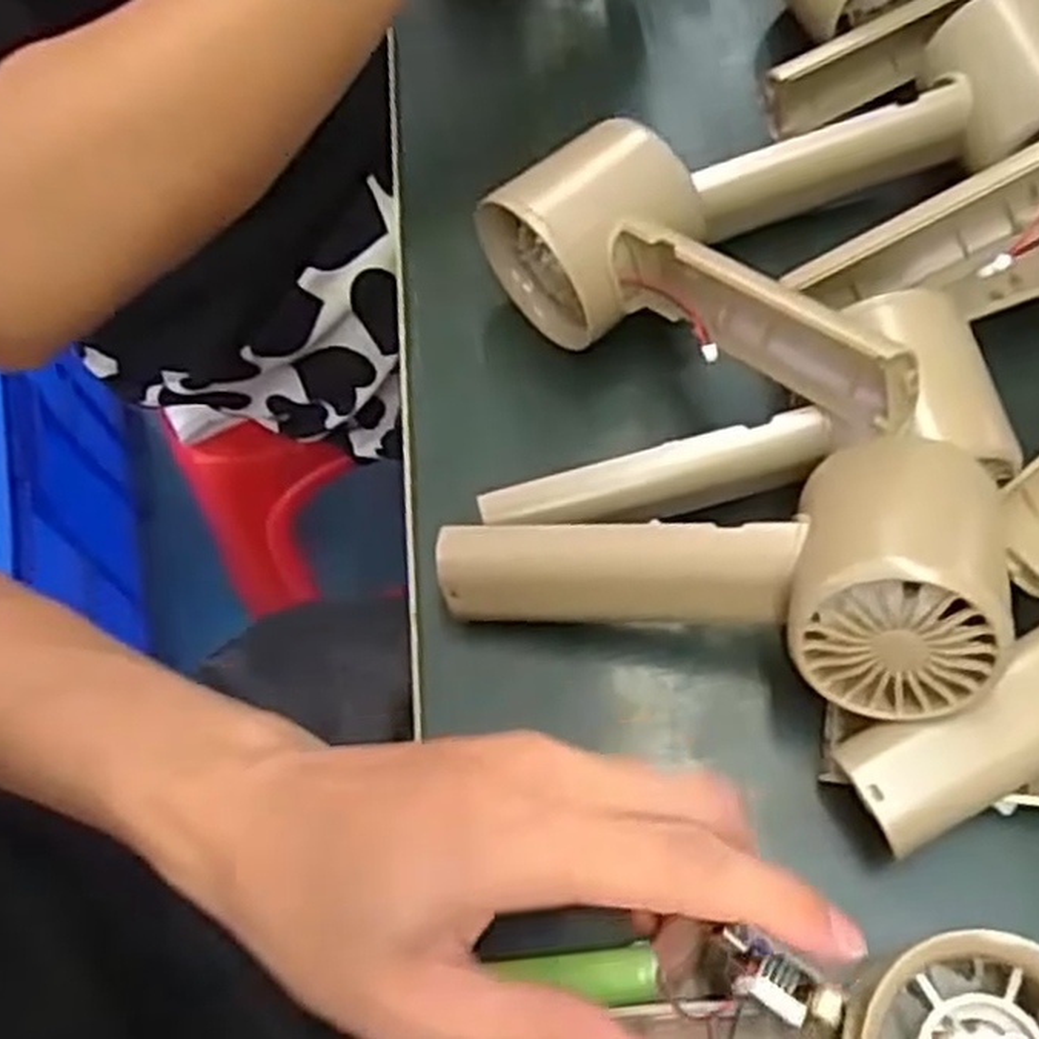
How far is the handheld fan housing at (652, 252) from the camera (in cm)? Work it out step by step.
Edge pixels: (528, 167), (848, 439)
Real size: about 13.0 cm
Size in pixels = sqrt((848 - 528)^2 + (439 - 167)^2) = 420 px
Focal length: about 1090 px
Distance = focal length * real size / size in pixels = 1090 * 13.0 / 420 = 33.7 cm
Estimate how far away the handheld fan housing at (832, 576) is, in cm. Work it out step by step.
Edge pixels: (448, 610), (1001, 494)
Real size: about 15.6 cm
Size in pixels = sqrt((1001 - 448)^2 + (610 - 494)^2) = 565 px
Distance = focal length * real size / size in pixels = 1090 * 15.6 / 565 = 30.1 cm
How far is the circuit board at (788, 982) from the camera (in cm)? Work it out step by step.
Edge pixels: (715, 934), (844, 1007)
Real size: about 3.2 cm
Size in pixels = sqrt((844 - 715)^2 + (1007 - 934)^2) = 148 px
Distance = focal length * real size / size in pixels = 1090 * 3.2 / 148 = 23.6 cm
